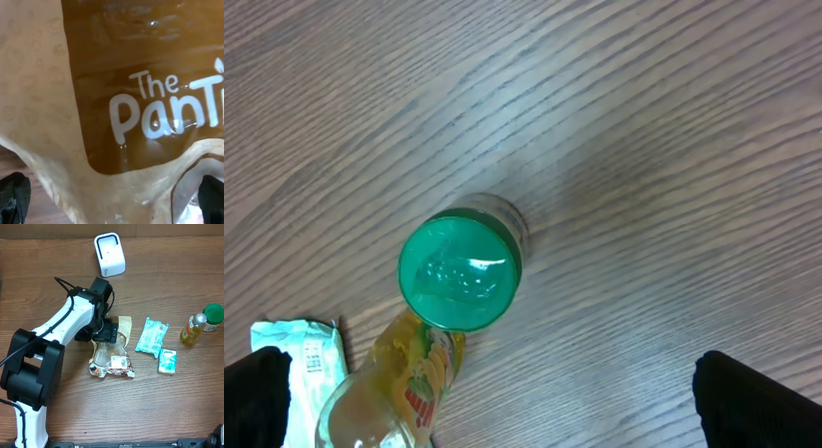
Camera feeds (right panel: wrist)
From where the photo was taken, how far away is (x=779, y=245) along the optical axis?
0.28m

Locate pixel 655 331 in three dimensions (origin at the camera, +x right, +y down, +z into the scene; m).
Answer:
(0.096, 0.078, 0.299)

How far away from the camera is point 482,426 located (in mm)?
326

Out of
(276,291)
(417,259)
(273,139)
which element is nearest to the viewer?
(417,259)

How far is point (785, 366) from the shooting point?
29.7cm

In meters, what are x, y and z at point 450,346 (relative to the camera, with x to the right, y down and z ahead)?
(-0.052, 0.086, 0.283)

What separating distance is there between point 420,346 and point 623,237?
15.4 centimetres

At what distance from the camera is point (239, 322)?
324 millimetres

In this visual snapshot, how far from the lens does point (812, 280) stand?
0.928 ft

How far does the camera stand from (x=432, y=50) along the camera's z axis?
0.27 meters

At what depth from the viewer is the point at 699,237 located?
0.926 ft

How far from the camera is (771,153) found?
268 millimetres

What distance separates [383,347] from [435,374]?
0.04 metres

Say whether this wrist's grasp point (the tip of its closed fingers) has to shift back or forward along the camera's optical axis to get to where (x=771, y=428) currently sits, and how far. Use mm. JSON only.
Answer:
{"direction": "back", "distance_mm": 23}

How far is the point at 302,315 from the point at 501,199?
7.45 inches

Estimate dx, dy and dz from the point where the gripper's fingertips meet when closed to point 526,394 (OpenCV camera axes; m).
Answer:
(0.007, 0.099, 0.222)

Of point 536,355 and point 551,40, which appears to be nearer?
point 551,40

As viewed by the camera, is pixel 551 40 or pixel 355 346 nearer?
pixel 551 40

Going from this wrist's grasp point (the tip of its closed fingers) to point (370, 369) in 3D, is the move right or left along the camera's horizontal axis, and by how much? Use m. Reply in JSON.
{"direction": "left", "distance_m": 0.082}

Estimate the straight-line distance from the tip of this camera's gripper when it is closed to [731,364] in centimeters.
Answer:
4.9

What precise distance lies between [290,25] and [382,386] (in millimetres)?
250

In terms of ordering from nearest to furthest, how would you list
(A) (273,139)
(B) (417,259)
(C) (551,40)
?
(B) (417,259) < (C) (551,40) < (A) (273,139)

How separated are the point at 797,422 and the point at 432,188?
0.25 metres

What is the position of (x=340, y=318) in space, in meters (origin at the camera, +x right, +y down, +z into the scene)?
(-0.146, 0.075, 0.316)

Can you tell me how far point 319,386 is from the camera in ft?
0.99

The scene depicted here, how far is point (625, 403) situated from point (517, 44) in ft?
0.90

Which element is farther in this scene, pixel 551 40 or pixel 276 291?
pixel 276 291
